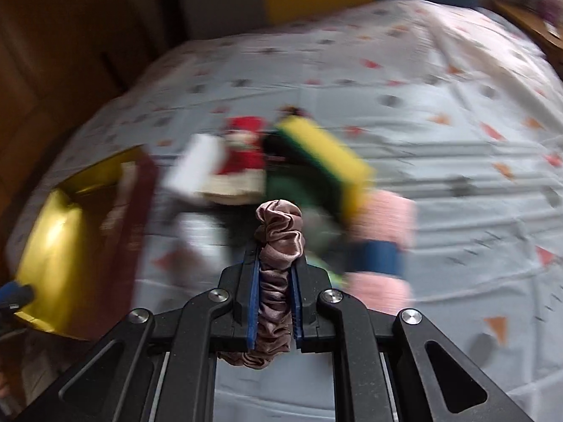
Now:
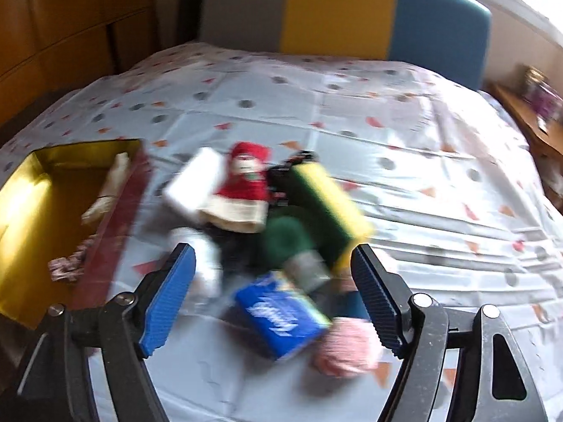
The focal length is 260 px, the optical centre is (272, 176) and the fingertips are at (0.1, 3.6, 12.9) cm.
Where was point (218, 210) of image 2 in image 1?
[217, 188]
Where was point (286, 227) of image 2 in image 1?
[282, 190]
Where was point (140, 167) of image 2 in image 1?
[146, 170]
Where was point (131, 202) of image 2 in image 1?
[142, 203]
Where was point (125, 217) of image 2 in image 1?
[138, 218]
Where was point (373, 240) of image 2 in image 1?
[383, 183]
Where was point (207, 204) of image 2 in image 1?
[207, 186]
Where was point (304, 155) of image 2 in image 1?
[290, 113]
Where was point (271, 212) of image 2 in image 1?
[270, 178]
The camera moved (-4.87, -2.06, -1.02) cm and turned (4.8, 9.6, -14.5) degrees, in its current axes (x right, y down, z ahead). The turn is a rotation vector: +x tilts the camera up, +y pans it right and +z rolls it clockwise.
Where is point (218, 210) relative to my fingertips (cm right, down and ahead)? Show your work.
In image 1: (217, 188)
Lens distortion: small
With the camera's turn undone = (217, 188) rotated by (-4.8, -9.6, 14.5) degrees = (165, 190)
Disparity in x = 165 - 218 = -53 px
Pixels from centre = 165 - 272 = -107 px
Depth = (focal length * move right - pixels from centre * move ahead) / disparity = (260 * (-4.87) - (-107) * (-1.02)) / (-53) = (-1266.2 - 109.14) / (-53) = -1375.34 / (-53) = 25.9 cm
Right of the camera = (x - centre x) * depth / focal length = (218 - 272) * 25.9 / 260 = -5.4 cm
Down from the camera = (y - centre y) * depth / focal length = (210 - 176) * 25.9 / 260 = 3.4 cm
From the fingertips = (right, down, depth) - fingertips = (-5.4, 3.4, 25.9) - (0.1, 3.6, 12.9) = (-5.5, -0.2, 13.0) cm
Between the fingers? no
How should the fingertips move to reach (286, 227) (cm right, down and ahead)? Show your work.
In image 1: (282, 190)
Lens distortion: small
With the camera's turn undone = (282, 190) rotated by (-4.8, -9.6, 14.5) degrees = (232, 209)
Disparity in x = 232 - 286 = -54 px
Pixels from centre = 232 - 272 = -40 px
Depth = (focal length * move right - pixels from centre * move ahead) / disparity = (260 * (-4.87) - (-40) * (-1.02)) / (-54) = (-1266.2 - 40.8) / (-54) = -1307 / (-54) = 24.2 cm
Right of the camera = (x - centre x) * depth / focal length = (286 - 272) * 24.2 / 260 = 1.3 cm
Down from the camera = (y - centre y) * depth / focal length = (227 - 176) * 24.2 / 260 = 4.7 cm
From the fingertips = (right, down, depth) - fingertips = (1.3, 4.7, 24.2) - (0.1, 3.6, 12.9) = (1.2, 1.1, 11.3) cm
Between the fingers? no
